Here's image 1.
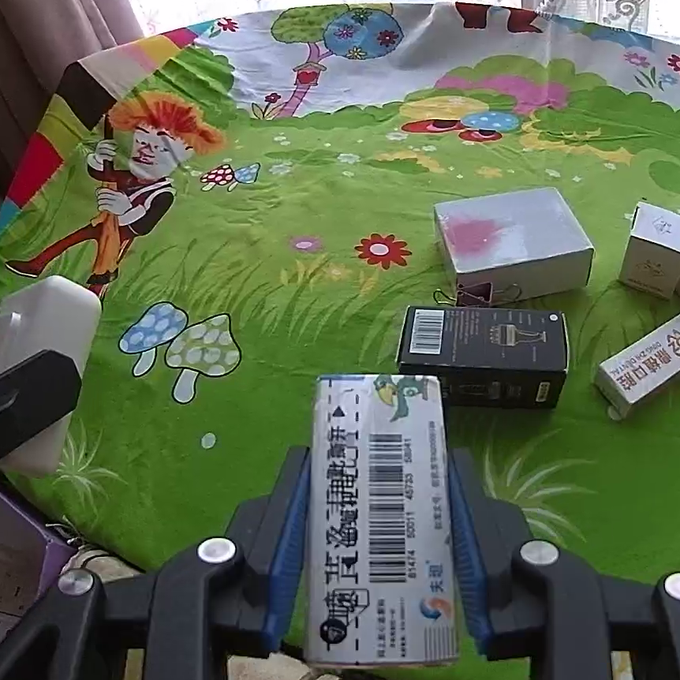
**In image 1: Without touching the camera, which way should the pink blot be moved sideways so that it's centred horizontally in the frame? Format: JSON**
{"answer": "left"}

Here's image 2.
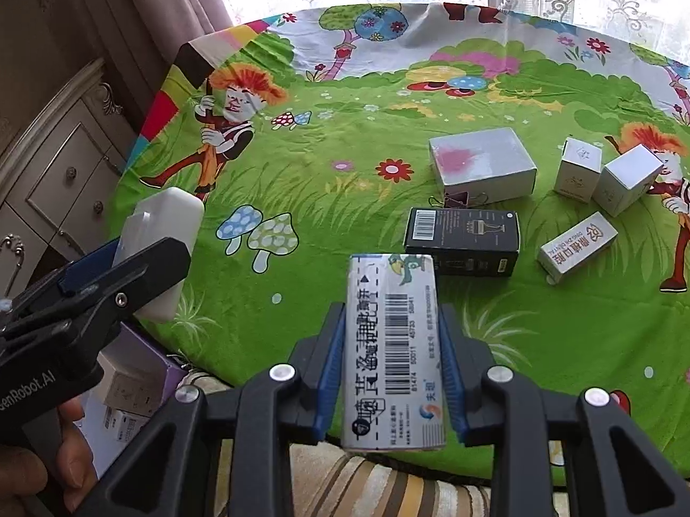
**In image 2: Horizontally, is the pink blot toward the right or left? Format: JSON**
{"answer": "right"}

